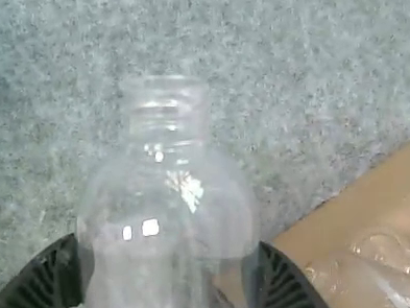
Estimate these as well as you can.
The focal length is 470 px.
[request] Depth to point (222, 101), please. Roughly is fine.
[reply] 244 mm or so.
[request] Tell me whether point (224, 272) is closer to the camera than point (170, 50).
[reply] Yes.
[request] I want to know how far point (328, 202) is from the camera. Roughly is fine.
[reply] 258 mm or so.
